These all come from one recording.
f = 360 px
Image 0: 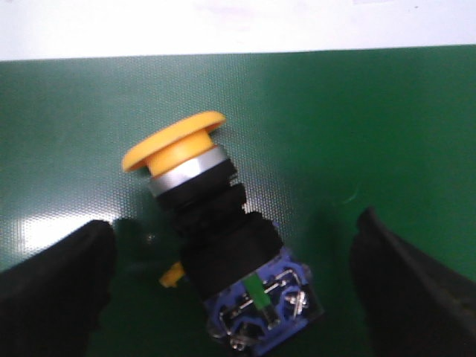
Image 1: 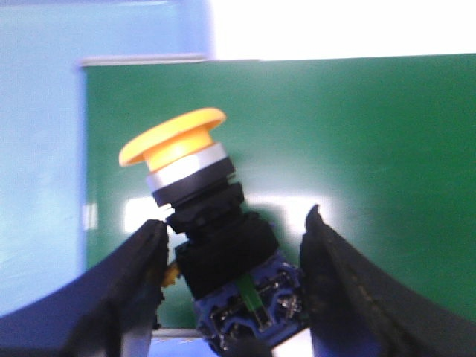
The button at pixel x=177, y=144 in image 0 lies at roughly 124 millimeters from the camera.
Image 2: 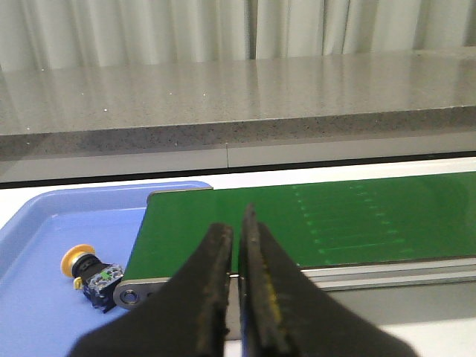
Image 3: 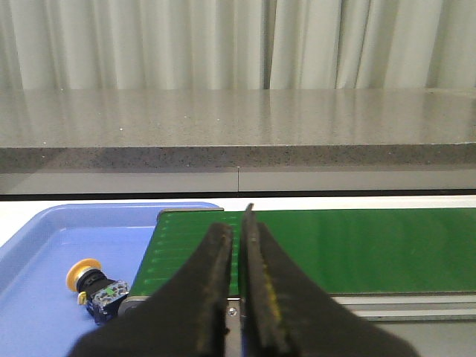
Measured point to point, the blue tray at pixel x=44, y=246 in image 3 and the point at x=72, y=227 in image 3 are 50 millimeters apart.
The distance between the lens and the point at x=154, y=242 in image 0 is 145 millimeters.
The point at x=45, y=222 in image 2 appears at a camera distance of 513 millimeters.
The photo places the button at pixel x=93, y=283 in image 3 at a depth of 373 millimeters.
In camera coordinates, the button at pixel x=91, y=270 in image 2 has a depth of 376 millimeters.
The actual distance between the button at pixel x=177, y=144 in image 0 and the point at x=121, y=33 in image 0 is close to 118 millimeters.
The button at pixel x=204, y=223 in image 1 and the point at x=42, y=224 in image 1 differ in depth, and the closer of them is the button at pixel x=204, y=223 in image 1.
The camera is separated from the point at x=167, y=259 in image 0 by 145 millimeters.
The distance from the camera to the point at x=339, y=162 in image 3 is 612 millimeters.
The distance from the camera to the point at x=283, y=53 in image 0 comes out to 164 millimeters.
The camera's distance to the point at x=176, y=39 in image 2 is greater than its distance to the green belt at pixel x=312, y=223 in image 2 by 720 millimeters.
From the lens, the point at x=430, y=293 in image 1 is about 192 millimeters away.
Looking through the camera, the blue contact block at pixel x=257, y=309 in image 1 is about 114 millimeters away.
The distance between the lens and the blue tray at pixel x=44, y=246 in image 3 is 486 millimeters.
